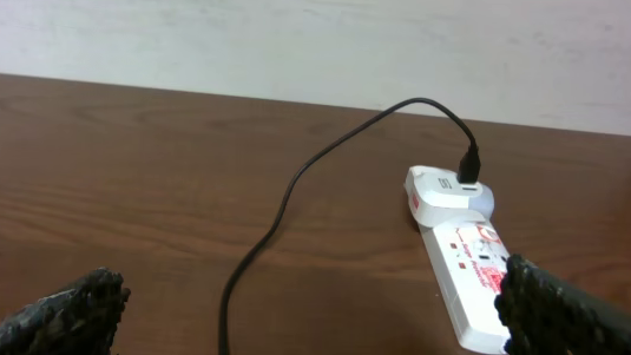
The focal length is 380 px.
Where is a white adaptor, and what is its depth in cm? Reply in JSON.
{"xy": [451, 204], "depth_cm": 32.9}
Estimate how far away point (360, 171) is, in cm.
45.2
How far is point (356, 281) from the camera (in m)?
0.31
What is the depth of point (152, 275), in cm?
29.8
